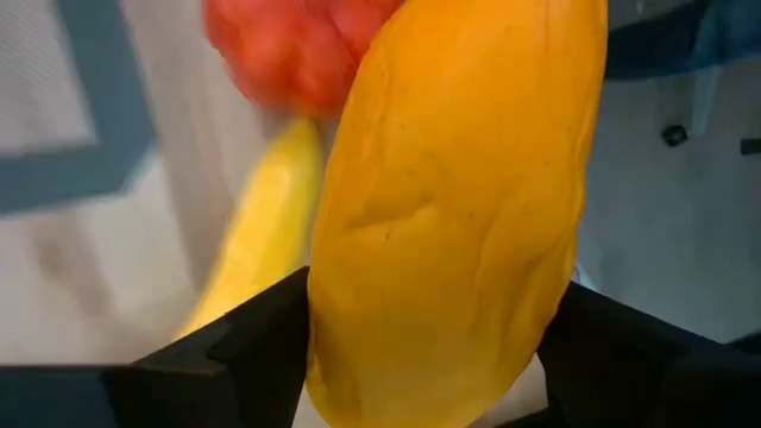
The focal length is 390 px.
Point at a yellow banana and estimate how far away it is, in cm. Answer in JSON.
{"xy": [268, 232], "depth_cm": 15.7}
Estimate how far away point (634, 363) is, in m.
0.063
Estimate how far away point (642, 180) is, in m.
1.083
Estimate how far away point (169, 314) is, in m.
0.181
